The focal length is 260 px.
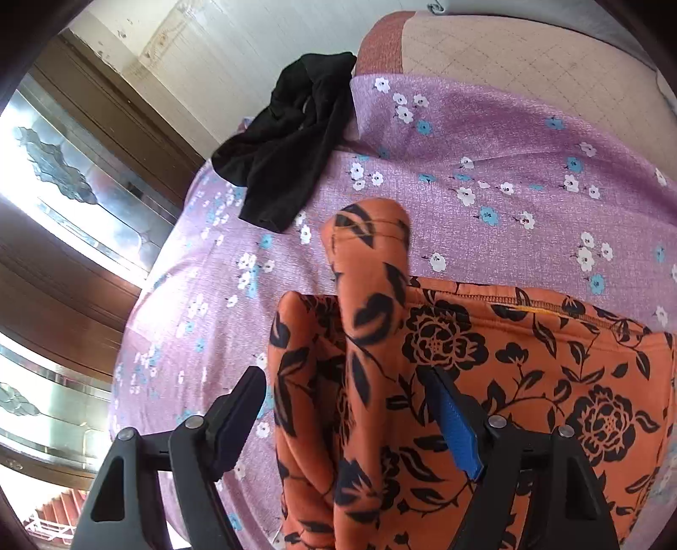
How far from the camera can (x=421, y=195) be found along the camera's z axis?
0.928 feet

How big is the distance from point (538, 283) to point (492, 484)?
0.733 feet

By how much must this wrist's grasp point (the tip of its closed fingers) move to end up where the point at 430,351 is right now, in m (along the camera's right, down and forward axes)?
(0.070, 0.007, 0.072)

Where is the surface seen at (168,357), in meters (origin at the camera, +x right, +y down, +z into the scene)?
(-0.307, 0.104, 0.374)

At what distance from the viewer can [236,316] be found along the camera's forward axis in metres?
0.338

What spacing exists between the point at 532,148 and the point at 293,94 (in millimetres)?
425

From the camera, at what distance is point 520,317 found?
6.77 inches

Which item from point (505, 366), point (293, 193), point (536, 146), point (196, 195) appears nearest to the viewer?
point (505, 366)

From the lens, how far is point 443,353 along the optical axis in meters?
0.197

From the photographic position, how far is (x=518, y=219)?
223mm

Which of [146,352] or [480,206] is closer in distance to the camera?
[480,206]

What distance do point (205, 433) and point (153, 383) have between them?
0.442 m

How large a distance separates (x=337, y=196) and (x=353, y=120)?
0.450 feet

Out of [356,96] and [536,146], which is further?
[356,96]

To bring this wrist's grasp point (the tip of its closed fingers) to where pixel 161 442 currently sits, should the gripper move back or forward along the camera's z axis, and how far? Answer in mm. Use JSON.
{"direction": "back", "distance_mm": 70}

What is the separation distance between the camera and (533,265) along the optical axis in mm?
206

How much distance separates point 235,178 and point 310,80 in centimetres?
22.3

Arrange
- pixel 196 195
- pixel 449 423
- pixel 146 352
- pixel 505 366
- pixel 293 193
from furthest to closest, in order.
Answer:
pixel 196 195, pixel 146 352, pixel 293 193, pixel 505 366, pixel 449 423

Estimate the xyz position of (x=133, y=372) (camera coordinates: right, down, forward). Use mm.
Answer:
(-455, 161, 411)

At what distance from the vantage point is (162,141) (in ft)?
2.284

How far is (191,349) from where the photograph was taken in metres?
0.352

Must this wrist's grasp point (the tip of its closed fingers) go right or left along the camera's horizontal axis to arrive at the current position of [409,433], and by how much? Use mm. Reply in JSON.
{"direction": "right", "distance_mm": 50}

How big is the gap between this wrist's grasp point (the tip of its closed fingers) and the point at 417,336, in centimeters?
10.0

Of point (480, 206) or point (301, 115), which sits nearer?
point (480, 206)

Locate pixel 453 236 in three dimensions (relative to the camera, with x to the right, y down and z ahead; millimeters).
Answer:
(118, -65, 255)

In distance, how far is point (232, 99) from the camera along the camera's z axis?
643 millimetres

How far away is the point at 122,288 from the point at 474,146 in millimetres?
1093
